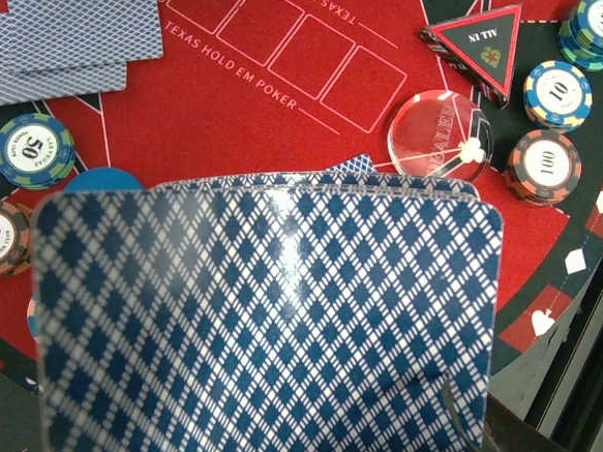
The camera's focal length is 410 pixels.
Prompt: Depth reading at the point at [31, 343]?
Response: 8.5 inches

Prompt: At what distance from the camera does the point at [126, 318] appear?
Response: 2.0 inches

Prompt: For this image, determine the depth of the point at [427, 69].
Response: 9.6 inches

Prompt: how far the point at [60, 62] from the point at [390, 49]
Response: 7.6 inches

Prompt: So how far away from us is the point at [60, 62] in this picture?
Response: 9.2 inches

Prompt: Tell me the distance from the viewpoint to the point at [390, 49].
Response: 9.7 inches

